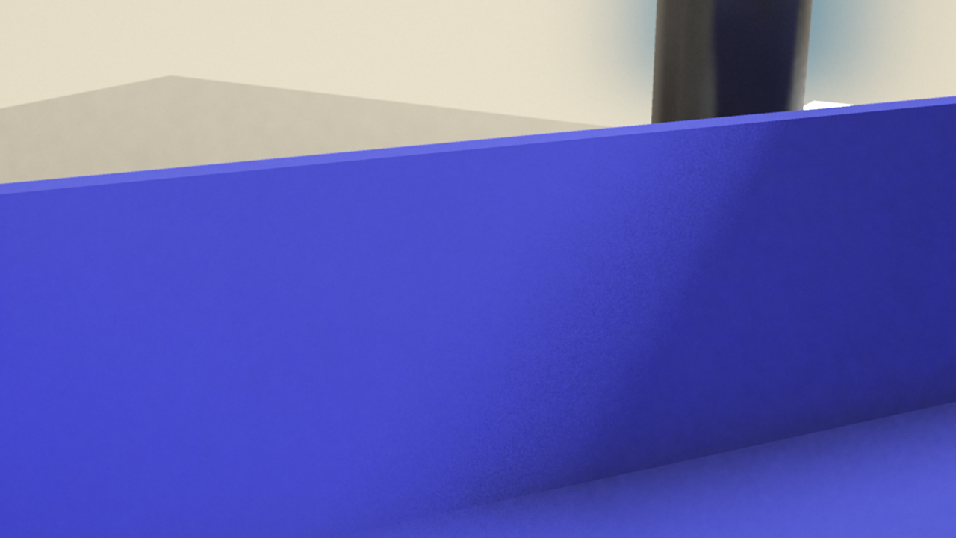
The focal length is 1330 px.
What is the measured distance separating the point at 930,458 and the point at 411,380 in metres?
0.117

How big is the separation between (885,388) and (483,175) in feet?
0.388

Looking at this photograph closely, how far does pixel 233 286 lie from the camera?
227 mm

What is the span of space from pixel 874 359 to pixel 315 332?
134mm

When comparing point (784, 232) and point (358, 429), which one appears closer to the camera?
point (358, 429)

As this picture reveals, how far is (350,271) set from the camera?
23.6cm

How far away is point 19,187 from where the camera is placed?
0.210 meters

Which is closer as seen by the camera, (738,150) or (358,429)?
(358,429)

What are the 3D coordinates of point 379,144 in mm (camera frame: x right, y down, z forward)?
(-363, -457, 4872)

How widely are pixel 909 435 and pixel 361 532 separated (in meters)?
0.127

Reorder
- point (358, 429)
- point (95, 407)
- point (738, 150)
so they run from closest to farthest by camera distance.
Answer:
1. point (95, 407)
2. point (358, 429)
3. point (738, 150)

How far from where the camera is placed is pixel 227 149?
478.1 cm

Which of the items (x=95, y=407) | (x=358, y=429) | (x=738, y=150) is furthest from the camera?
(x=738, y=150)

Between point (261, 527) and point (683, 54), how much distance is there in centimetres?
21.7

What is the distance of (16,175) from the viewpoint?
4.377 m

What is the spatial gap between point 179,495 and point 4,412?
0.113 ft

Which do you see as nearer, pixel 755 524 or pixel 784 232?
pixel 755 524

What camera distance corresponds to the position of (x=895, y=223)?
0.290 metres

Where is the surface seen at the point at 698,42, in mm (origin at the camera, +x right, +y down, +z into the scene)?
(65, -67, 393)

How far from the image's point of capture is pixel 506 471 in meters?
0.263

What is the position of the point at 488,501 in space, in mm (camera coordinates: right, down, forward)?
(2, 46, 263)

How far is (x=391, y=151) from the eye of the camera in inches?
9.37

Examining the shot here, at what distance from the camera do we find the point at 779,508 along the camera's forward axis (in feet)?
0.860
